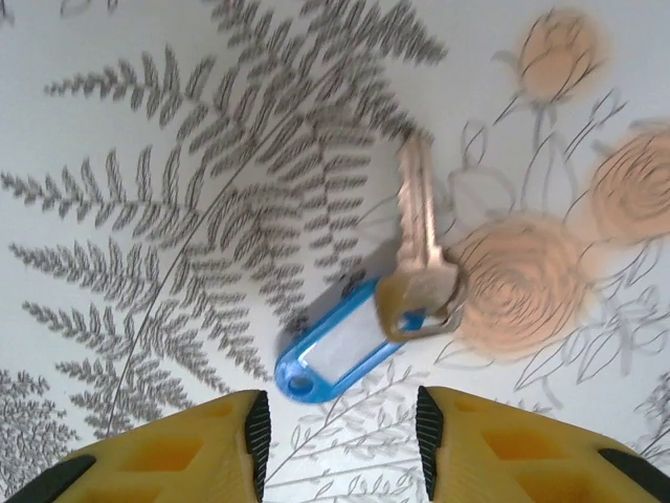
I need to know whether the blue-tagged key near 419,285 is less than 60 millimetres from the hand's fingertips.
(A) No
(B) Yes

(B)

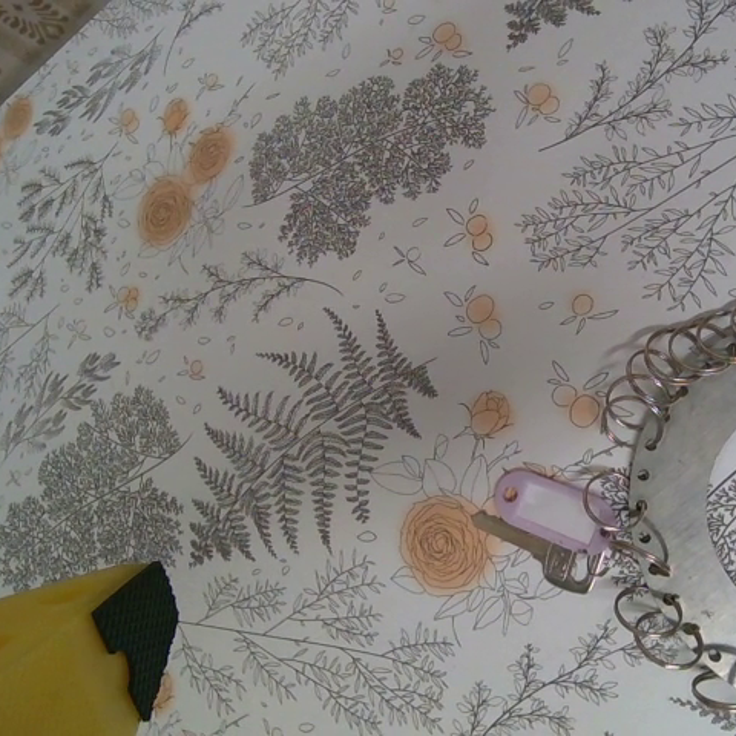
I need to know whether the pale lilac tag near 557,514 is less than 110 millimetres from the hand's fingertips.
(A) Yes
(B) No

(B)

